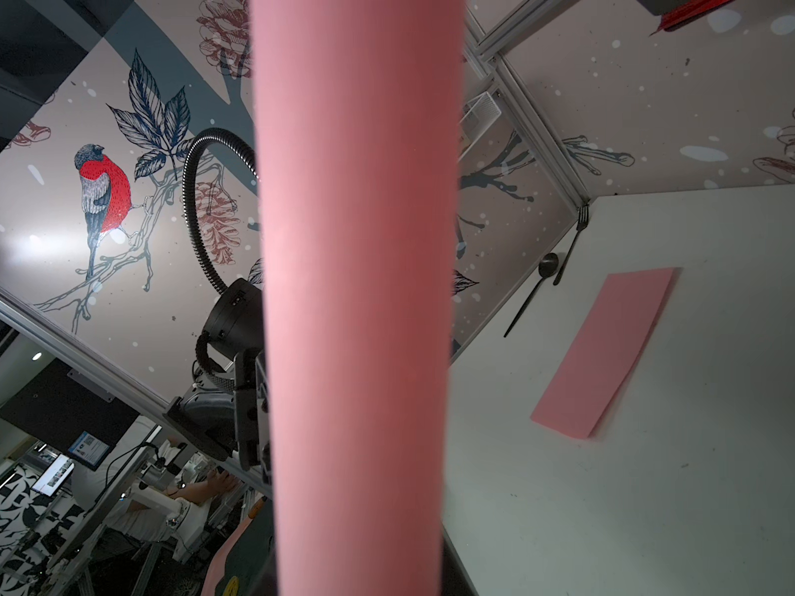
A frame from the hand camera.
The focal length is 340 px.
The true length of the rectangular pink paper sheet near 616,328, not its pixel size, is 300 mm.
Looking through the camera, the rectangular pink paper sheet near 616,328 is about 539 mm away.
